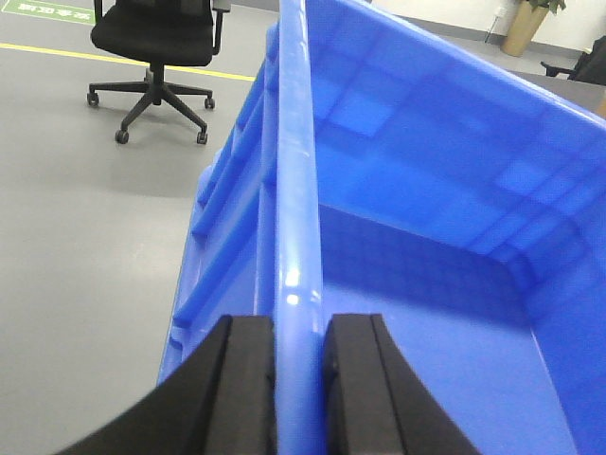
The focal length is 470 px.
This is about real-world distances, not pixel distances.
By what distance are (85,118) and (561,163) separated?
200.5cm

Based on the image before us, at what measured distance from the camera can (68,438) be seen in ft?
3.49

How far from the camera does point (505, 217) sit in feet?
1.37

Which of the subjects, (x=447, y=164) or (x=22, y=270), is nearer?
(x=447, y=164)

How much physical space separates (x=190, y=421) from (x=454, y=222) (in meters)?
0.39

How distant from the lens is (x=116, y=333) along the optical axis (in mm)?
1278

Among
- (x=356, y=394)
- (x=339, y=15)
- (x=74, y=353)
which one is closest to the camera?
(x=356, y=394)

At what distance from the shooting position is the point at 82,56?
2.44 meters

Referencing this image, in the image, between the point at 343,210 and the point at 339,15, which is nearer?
the point at 339,15

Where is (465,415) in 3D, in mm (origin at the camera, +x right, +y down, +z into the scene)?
(124, 150, 339)

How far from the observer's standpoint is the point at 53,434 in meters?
1.06

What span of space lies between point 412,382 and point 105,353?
130.0cm

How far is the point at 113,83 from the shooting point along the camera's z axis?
2.12 m

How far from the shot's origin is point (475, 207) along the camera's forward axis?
41.1cm

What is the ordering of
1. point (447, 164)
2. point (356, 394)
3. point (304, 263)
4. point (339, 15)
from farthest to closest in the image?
1. point (447, 164)
2. point (339, 15)
3. point (304, 263)
4. point (356, 394)

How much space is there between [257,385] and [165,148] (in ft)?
6.56

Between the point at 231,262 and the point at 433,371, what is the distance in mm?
200

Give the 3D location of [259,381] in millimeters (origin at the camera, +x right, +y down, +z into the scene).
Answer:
(-6, 32, 86)

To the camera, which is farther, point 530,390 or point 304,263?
point 530,390

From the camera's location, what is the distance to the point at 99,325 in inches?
50.52

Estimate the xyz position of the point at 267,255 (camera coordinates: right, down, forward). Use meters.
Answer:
(-0.009, 0.017, 0.161)

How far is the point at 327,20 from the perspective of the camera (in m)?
0.30

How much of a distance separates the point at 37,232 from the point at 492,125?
4.846 feet
